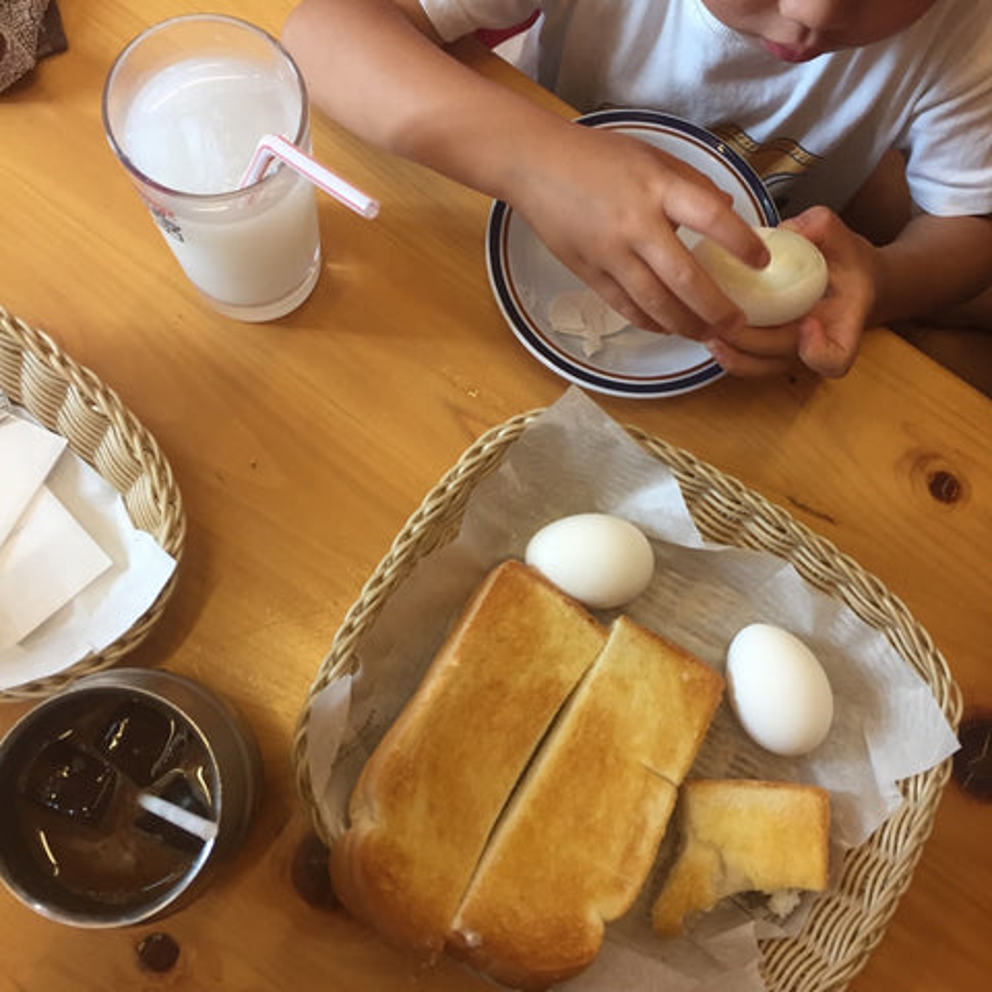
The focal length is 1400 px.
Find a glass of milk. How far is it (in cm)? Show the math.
Pixel: (209, 153)
Opposite edges: (172, 19), (273, 319)
Apparent size = √((273 − 172)² + (319 − 19)²) = 317 px
True size ≈ 12.4 cm
Distance from the camera = focal length × true size ÷ apparent size = 1400 × 12.4 ÷ 317 = 54.8 cm
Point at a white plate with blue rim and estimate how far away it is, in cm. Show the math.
Pixel: (554, 282)
Opposite edges: (552, 368), (707, 131)
Apparent size = √((707 − 552)² + (368 − 131)²) = 283 px
True size ≈ 12.3 cm
Distance from the camera = focal length × true size ÷ apparent size = 1400 × 12.3 ÷ 283 = 60.8 cm
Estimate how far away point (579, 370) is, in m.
0.59
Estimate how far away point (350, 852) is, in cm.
51.7
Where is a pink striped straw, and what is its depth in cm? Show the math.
Pixel: (308, 172)
Opposite edges: (255, 149), (377, 205)
Apparent size = √((377 − 255)² + (205 − 149)²) = 134 px
True size ≈ 5.0 cm
Distance from the camera = focal length × true size ÷ apparent size = 1400 × 5.0 ÷ 134 = 52.2 cm
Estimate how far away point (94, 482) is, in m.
0.58
